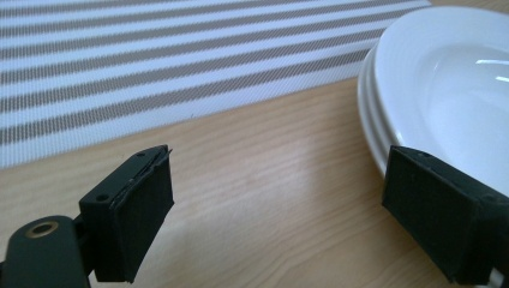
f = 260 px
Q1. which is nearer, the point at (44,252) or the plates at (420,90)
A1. the point at (44,252)

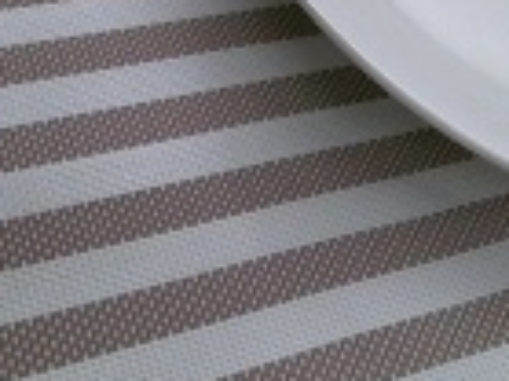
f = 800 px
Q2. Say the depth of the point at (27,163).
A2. 18 cm

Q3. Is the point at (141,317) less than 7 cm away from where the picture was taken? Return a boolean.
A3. false

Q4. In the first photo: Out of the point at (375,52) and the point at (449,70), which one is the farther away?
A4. the point at (449,70)

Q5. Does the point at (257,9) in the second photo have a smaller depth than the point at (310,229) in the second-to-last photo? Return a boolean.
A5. false

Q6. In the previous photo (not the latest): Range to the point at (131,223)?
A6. 7 cm

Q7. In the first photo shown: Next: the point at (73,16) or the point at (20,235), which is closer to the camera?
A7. the point at (20,235)

